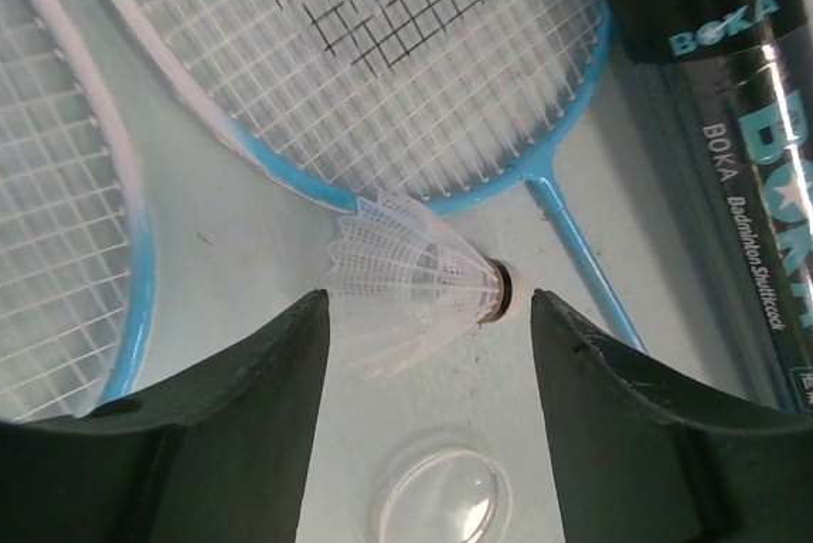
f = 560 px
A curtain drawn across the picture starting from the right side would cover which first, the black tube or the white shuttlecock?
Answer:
The black tube
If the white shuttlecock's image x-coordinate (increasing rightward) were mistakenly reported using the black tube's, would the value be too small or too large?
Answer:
Too large
